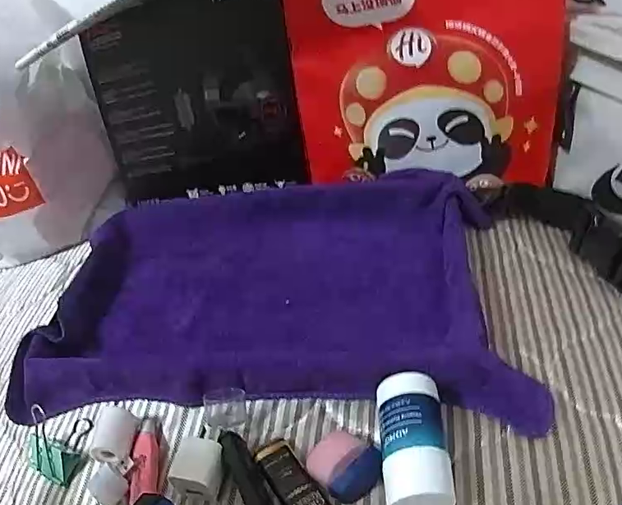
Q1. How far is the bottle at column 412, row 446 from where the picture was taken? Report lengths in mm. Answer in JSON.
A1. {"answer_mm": 236}

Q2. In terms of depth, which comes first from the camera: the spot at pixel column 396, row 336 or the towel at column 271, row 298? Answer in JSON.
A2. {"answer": "spot at pixel column 396, row 336"}

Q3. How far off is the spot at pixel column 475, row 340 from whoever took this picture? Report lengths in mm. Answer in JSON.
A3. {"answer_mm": 280}

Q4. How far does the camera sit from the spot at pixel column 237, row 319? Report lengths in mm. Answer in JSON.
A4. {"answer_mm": 381}

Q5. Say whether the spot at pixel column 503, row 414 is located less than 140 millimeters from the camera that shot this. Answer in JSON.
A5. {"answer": false}

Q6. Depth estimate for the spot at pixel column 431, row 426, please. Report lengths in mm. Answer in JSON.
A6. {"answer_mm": 244}

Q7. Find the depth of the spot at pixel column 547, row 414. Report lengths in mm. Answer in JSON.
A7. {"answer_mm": 253}

